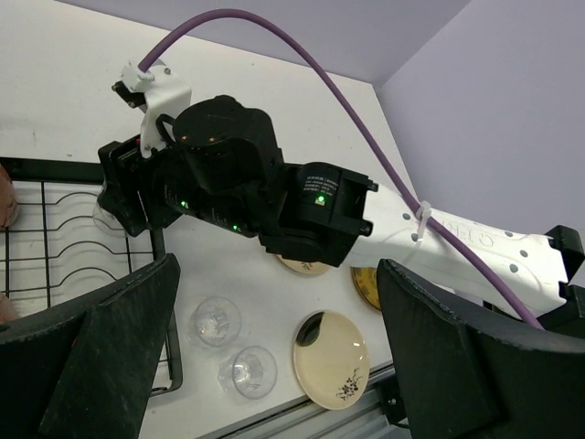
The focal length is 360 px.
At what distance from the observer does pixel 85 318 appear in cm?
8.4

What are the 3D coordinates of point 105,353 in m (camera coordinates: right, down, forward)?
(-0.048, 0.034, 0.092)

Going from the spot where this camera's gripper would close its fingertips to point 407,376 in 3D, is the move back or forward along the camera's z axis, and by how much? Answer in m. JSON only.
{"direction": "back", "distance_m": 0.038}

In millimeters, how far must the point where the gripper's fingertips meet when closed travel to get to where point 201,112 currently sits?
166

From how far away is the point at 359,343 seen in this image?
62.5 cm

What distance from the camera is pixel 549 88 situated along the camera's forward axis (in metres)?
0.716

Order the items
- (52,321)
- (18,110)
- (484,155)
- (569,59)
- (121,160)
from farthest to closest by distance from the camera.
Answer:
(484,155) > (569,59) > (18,110) > (121,160) > (52,321)

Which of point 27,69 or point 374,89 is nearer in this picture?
point 27,69

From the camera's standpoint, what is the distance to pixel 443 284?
1.044 feet

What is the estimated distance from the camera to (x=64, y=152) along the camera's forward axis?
50.0cm

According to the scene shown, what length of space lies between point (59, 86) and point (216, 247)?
33.8 centimetres

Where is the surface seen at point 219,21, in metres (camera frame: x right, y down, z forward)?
(-0.143, -0.400, 0.709)

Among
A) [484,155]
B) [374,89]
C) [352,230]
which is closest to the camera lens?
[352,230]

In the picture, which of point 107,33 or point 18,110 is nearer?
point 18,110

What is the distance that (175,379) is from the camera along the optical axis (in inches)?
16.41

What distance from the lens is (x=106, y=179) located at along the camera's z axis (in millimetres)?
342

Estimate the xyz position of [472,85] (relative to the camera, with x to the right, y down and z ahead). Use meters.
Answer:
(0.428, -0.323, 0.839)

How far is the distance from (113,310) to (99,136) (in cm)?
52.5

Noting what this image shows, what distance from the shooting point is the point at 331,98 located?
89.1cm

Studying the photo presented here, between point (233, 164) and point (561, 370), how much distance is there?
0.240m

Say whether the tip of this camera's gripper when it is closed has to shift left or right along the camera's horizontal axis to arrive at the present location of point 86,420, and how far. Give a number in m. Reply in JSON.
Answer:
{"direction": "left", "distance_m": 0.043}

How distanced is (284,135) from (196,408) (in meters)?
0.523

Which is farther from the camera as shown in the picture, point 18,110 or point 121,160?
point 18,110

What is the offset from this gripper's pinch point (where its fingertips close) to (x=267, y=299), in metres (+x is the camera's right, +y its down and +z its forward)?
(-0.033, 0.108, 0.429)

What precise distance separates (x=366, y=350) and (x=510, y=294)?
15.36 inches

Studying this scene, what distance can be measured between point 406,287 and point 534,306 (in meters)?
0.259

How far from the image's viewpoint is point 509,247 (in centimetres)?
30.3
